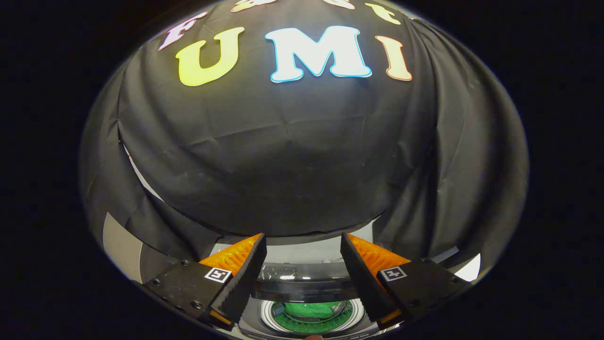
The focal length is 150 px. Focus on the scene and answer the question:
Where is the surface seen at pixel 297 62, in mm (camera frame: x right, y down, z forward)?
(-33, -442, 392)

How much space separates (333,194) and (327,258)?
0.580 m

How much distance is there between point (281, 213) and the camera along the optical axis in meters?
0.813

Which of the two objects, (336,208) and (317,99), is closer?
(317,99)

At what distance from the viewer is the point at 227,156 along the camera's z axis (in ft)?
1.900

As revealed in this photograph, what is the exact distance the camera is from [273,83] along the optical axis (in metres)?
0.441

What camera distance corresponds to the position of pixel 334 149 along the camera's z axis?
2.013 ft

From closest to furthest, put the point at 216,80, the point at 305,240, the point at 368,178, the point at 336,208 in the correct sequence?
the point at 216,80 < the point at 368,178 < the point at 336,208 < the point at 305,240

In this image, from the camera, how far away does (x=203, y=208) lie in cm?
73.1

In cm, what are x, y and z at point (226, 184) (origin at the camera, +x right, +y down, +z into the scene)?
(-38.9, 6.9, 67.0)

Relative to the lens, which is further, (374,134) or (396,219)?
(396,219)

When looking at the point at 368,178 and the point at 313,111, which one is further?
the point at 368,178

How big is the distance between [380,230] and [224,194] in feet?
3.494

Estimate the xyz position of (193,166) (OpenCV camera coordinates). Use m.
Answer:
(-0.540, -0.031, 0.580)

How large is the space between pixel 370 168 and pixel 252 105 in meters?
0.624

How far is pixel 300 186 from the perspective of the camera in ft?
2.328

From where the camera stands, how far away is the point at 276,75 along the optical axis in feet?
1.384

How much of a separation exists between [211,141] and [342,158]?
1.865ft

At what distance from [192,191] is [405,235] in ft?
4.199

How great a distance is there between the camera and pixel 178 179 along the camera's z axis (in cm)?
58.2

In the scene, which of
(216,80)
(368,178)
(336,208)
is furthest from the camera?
(336,208)

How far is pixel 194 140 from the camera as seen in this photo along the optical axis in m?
0.508

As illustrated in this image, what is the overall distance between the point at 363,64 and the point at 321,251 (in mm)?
1251
